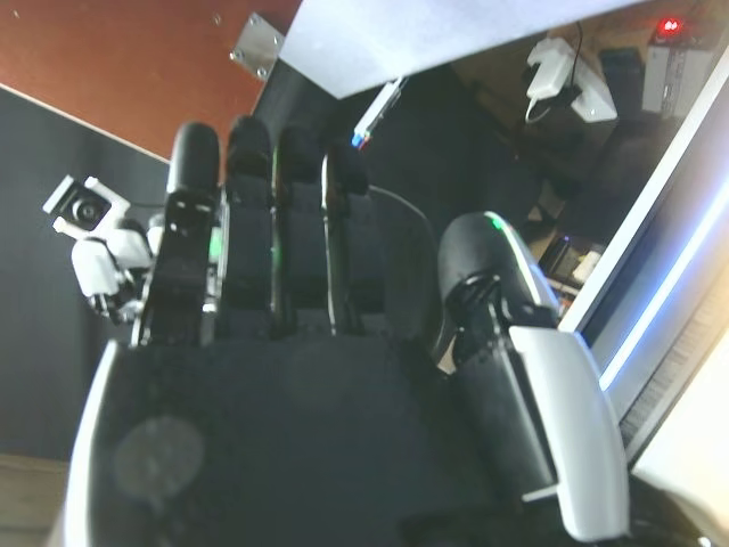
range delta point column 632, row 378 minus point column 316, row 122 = -42.8 cm
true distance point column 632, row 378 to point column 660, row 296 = 8.2 cm
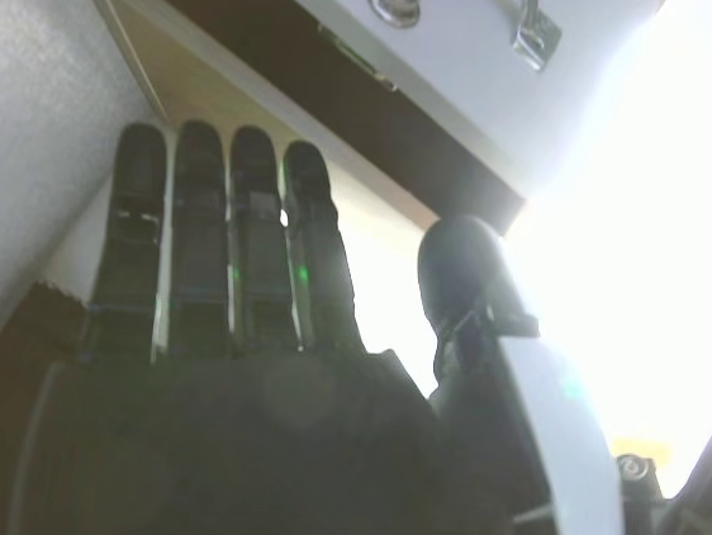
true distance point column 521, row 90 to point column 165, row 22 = 16.9 cm
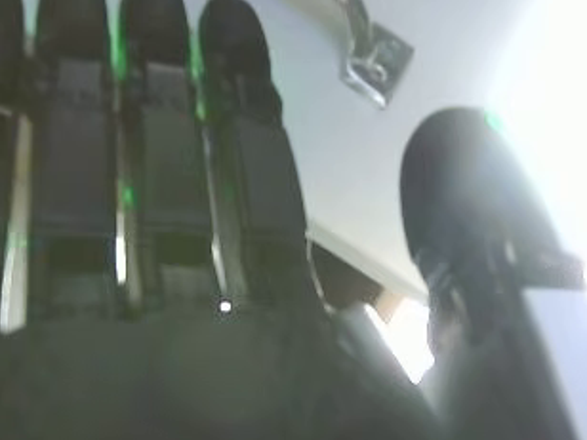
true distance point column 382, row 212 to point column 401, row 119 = 3.6 cm
